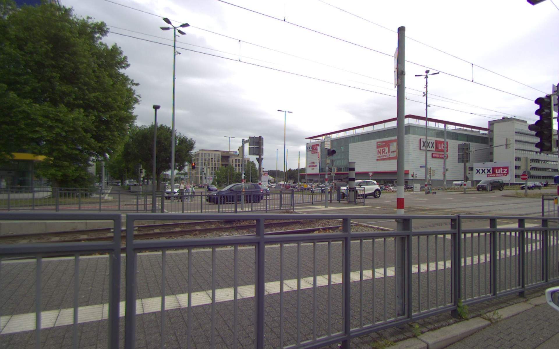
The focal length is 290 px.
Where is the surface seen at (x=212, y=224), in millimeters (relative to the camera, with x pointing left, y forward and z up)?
(2341, 9652, -1560)

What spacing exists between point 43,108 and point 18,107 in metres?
1.47

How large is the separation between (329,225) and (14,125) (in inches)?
1076

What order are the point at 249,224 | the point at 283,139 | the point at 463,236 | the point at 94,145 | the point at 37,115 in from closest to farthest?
the point at 463,236 → the point at 249,224 → the point at 37,115 → the point at 94,145 → the point at 283,139

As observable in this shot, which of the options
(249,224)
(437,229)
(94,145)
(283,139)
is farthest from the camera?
(283,139)

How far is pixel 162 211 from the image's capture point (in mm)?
12634

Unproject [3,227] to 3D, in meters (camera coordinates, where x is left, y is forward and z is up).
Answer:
(7.90, 8.15, -1.40)

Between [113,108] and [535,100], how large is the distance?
29.2 metres

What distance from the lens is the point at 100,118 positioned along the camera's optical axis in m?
28.0

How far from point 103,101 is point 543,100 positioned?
1154 inches

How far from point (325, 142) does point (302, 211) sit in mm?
4362

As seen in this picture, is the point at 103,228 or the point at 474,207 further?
the point at 474,207

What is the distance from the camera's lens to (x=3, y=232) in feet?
26.2

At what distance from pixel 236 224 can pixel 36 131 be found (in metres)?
22.1

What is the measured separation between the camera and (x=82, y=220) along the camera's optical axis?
9.06m

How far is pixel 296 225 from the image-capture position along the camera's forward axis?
31.5 ft

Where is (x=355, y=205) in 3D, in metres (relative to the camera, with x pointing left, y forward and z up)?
(-3.89, 15.07, -1.45)

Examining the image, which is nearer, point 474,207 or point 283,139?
point 474,207

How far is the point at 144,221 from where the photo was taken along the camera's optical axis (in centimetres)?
988

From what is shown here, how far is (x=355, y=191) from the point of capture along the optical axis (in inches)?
663

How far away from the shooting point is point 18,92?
24.8 meters

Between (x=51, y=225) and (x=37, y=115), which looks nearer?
(x=51, y=225)

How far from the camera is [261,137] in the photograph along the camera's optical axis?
30460 mm
